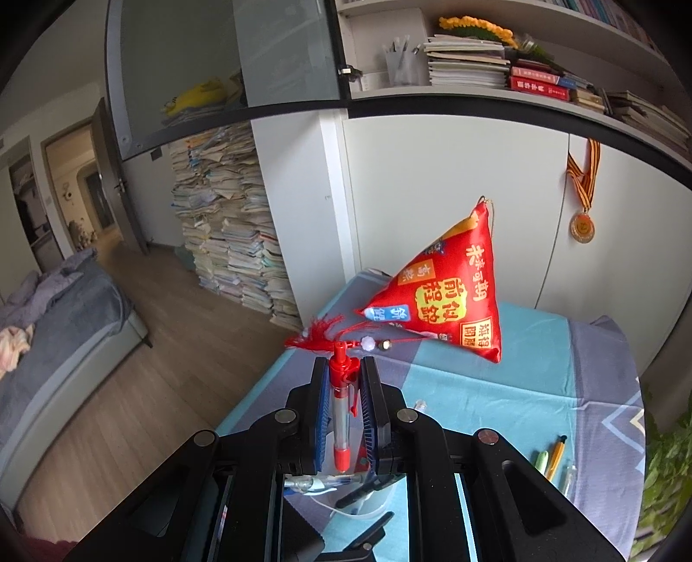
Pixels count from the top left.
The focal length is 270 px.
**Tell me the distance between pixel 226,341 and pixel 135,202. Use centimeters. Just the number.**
251.8

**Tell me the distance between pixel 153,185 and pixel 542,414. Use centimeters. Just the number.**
282.4

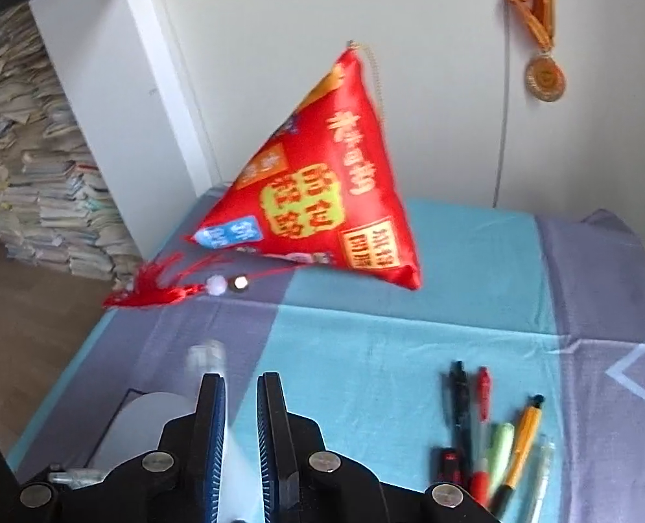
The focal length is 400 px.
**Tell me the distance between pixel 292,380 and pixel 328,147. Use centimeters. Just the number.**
18.4

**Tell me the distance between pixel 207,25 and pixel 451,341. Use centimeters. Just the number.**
57.4

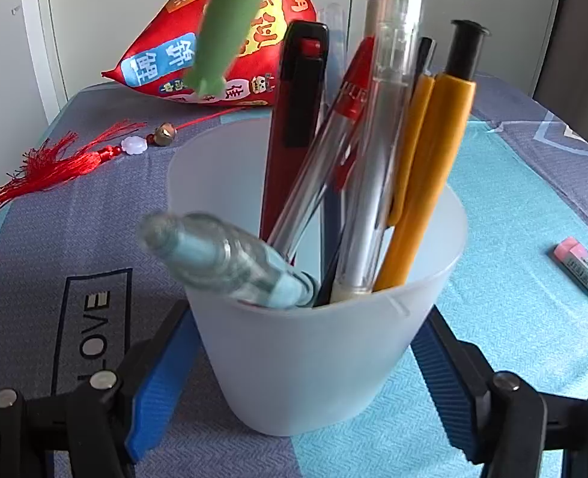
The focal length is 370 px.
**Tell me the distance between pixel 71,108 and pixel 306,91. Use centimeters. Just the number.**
34.9

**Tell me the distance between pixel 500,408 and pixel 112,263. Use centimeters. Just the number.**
18.6

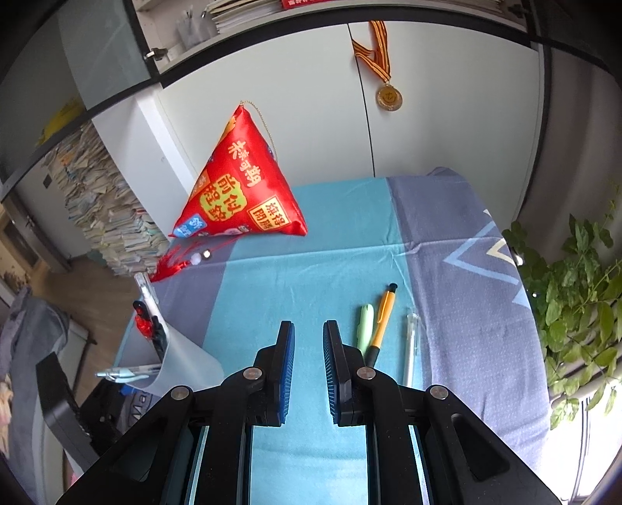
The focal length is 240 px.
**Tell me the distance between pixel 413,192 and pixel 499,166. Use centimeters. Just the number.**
43.9

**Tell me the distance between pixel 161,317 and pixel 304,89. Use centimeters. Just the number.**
53.9

